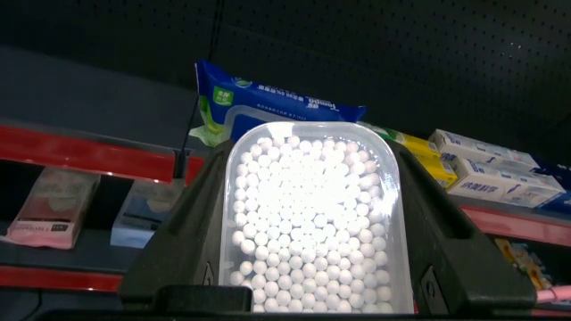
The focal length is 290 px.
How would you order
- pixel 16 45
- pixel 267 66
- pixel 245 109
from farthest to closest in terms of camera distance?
pixel 267 66
pixel 16 45
pixel 245 109

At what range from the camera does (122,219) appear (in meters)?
0.664

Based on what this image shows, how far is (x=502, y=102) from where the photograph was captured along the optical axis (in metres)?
0.694

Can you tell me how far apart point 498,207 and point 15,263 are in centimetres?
92.0

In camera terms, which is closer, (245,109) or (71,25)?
(245,109)

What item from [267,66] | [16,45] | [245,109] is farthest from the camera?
[267,66]

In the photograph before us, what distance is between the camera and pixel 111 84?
414 mm

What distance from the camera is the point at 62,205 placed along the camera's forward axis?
65.3 centimetres

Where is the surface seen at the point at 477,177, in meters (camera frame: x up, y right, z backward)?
(-0.026, 0.302, -0.452)

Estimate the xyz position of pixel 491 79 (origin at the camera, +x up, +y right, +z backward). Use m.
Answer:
(0.184, 0.465, -0.649)

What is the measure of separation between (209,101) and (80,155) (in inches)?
6.56

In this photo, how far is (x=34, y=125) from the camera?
12.83 inches

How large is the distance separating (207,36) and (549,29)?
26.64 inches

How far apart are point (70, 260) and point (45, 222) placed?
0.321 feet

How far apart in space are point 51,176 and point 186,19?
0.503 m

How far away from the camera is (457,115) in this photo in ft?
2.345

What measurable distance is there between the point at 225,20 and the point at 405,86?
41.0 cm

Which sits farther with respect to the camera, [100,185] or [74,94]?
[100,185]

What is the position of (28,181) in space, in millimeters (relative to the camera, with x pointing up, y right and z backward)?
(-47, -601, -682)

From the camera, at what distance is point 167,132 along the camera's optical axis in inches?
14.98

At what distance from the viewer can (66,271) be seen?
2.008 feet

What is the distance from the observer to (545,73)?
2.116ft
